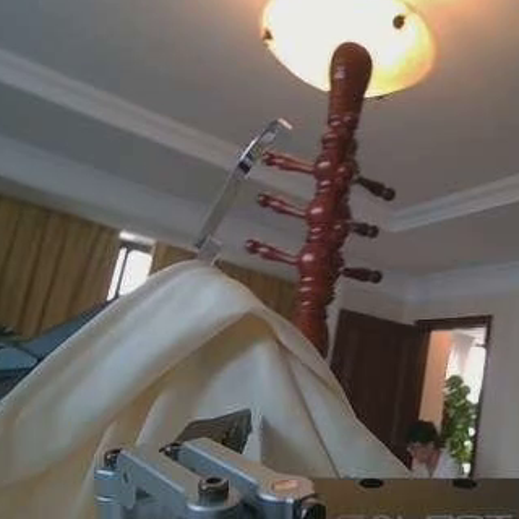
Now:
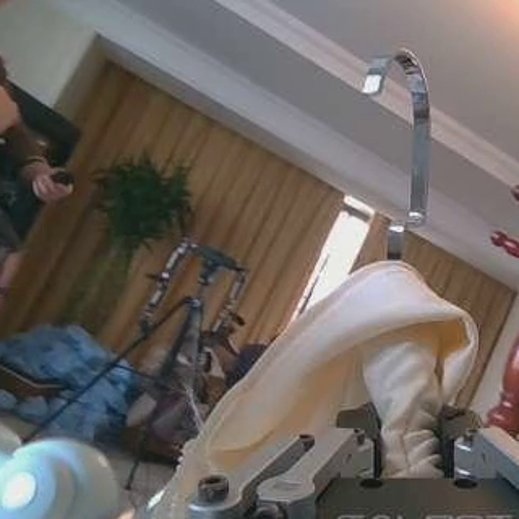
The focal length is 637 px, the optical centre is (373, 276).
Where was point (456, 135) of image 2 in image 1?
[218, 150]
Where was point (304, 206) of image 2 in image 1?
[75, 251]
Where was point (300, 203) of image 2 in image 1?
[71, 249]
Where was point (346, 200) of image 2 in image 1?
[121, 236]
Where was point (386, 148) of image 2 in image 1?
[151, 175]
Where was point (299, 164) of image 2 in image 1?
[59, 208]
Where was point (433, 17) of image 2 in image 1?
[164, 37]
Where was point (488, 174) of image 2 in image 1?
[259, 182]
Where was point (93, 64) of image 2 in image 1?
out of view
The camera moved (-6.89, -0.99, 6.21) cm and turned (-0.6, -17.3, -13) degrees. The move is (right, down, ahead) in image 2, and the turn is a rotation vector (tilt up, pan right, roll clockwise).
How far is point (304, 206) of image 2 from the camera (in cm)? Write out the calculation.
Same point in image 1: (75, 251)
Lens distortion: small
Corrected for the turn = (75, 251) rotated by (0.6, 17.3, 13) degrees = (297, 206)
Parallax in x = 297 - 304 = -7 px, too small to triangulate
Depth: about 523.2 cm
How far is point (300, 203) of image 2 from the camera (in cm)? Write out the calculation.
Same point in image 1: (71, 249)
Lens distortion: small
Corrected for the turn = (71, 249) rotated by (0.6, 17.3, 13) degrees = (294, 204)
Parallax in x = 294 - 300 = -6 px, too small to triangulate
Depth: about 522.0 cm
